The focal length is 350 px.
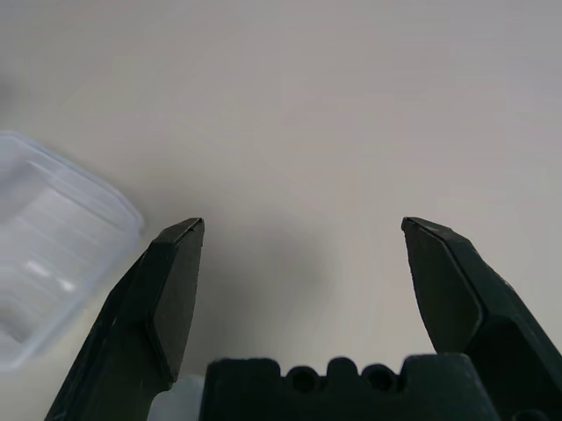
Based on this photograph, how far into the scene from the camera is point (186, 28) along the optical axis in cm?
36.7

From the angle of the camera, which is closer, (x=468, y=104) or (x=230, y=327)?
(x=230, y=327)

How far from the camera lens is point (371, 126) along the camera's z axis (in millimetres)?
293

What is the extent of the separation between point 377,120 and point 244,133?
114 mm

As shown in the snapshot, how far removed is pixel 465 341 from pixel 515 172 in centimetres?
24.5

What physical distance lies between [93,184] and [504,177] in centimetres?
31.2

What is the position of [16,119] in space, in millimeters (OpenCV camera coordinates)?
(-219, -76, 293)

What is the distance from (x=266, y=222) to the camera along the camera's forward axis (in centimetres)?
24.4

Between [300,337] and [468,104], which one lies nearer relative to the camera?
[300,337]

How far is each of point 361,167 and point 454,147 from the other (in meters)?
0.08

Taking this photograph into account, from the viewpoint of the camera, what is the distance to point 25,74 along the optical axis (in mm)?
323

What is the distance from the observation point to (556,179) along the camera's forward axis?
0.27m

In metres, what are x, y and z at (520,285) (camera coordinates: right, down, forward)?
(0.158, 0.049, 0.221)

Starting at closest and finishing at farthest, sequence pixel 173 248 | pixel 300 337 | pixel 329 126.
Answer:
pixel 173 248 < pixel 300 337 < pixel 329 126

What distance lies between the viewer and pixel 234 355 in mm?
198

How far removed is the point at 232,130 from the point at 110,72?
14.2 centimetres

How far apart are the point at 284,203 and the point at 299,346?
3.92 inches

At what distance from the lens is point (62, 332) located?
202 millimetres

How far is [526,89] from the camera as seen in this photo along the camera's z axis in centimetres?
32.3

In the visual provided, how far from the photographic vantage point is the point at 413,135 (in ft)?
0.95

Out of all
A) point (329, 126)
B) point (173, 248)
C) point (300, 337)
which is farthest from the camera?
point (329, 126)

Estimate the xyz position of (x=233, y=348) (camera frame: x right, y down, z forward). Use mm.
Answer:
(-24, 80, 199)
